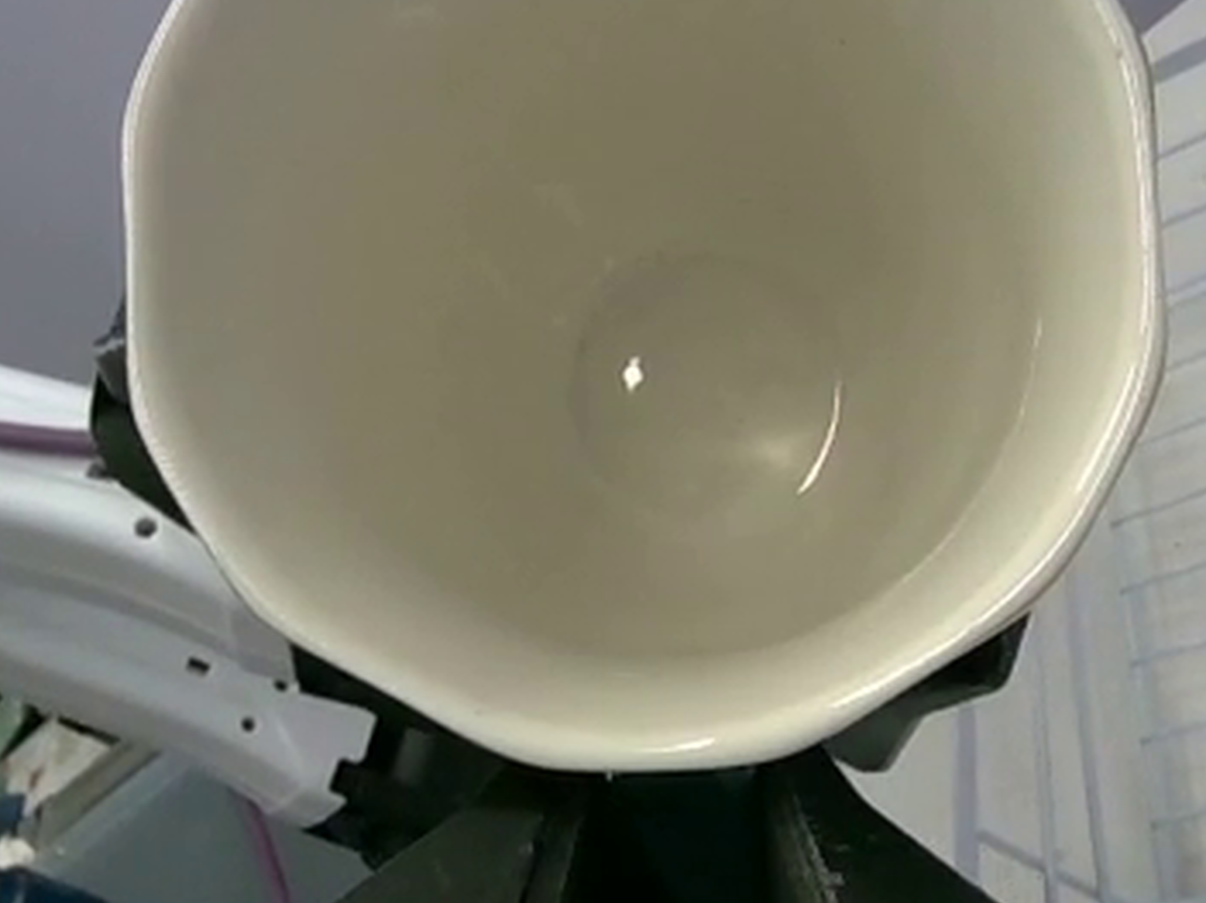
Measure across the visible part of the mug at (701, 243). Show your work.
Physical span ≈ 8.0 cm
Edges: (129, 257), (1156, 233)
Apparent span = √((1156 - 129)² + (257 - 233)²) = 1027 px
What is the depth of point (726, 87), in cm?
13.3
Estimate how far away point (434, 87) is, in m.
0.126
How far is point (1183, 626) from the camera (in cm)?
49.0
